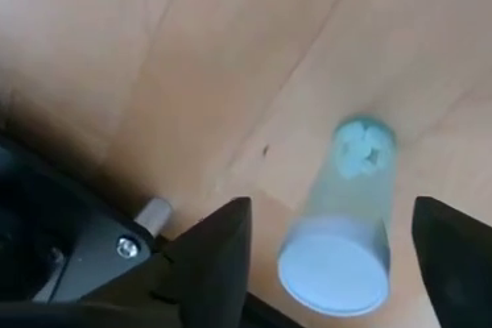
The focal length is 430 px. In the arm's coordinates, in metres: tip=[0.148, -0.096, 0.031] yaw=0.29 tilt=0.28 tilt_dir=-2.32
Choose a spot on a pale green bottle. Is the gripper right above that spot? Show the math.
Pale green bottle: pixel (342, 221)
Going straight down, the gripper lands at: (330, 221)
Offset right in the picture ≈ 0.004 m
Offset up in the picture ≈ 0.005 m
Picture right, in the arm's axes = (cos(yaw), sin(yaw)) = (cos(0.29), sin(0.29)) = (0.958, 0.286)
Picture up, in the arm's axes = (-sin(yaw), cos(yaw)) = (-0.286, 0.958)
Move = offset right * picture right + offset up * picture up = 0.004 * (0.958, 0.286) + 0.005 * (-0.286, 0.958) = (0.002, 0.006) m
New position = tip + move = (0.148, -0.096) + (0.002, 0.006) = (0.150, -0.090) m
Length of the move = sqrt(0.002^2 + 0.006^2) = 0.006 m
Lined up (within 0.02 m)? 0.006 < 0.02, so yes
